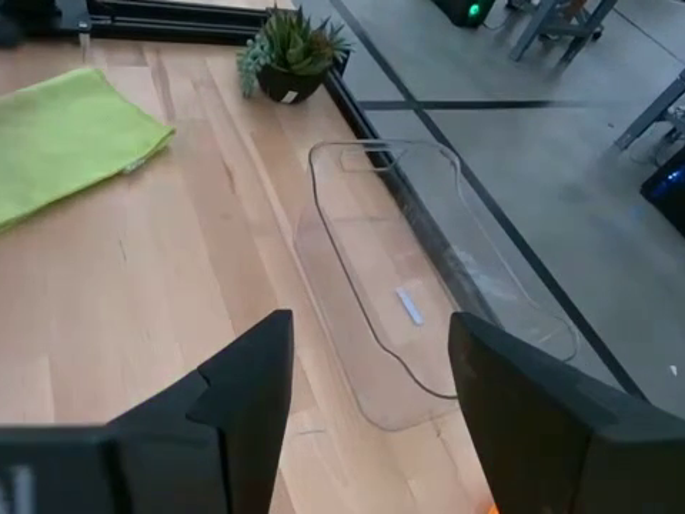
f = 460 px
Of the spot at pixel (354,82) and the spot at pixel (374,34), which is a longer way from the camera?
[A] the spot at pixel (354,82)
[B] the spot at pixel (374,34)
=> [B]
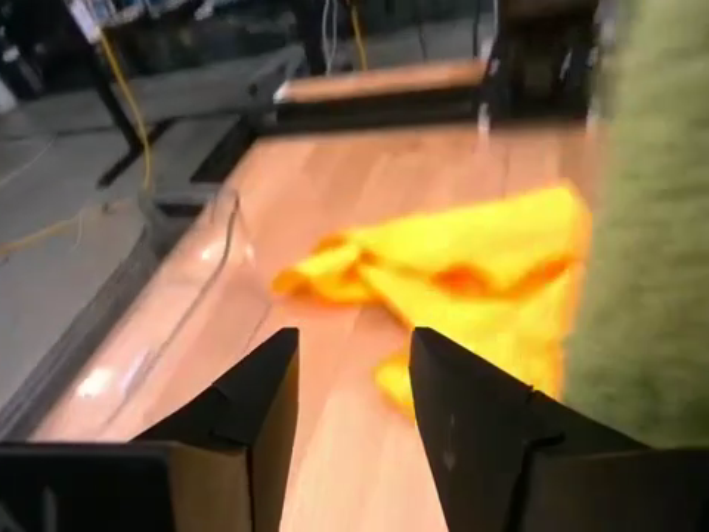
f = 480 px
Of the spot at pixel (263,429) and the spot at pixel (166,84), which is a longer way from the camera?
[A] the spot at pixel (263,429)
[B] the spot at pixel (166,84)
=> [B]
